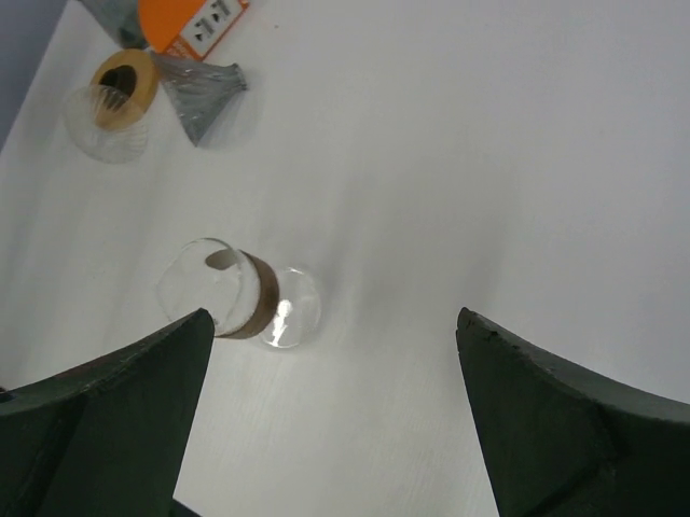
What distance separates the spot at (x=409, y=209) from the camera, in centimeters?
40.3 centimeters.

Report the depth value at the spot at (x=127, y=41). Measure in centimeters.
58.5 centimeters.

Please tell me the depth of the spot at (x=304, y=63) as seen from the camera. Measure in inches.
19.1 inches.

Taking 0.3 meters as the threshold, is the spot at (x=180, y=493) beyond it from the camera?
Yep.

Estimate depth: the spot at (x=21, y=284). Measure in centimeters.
57.2 centimeters.

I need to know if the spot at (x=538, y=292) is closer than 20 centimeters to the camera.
Nope.

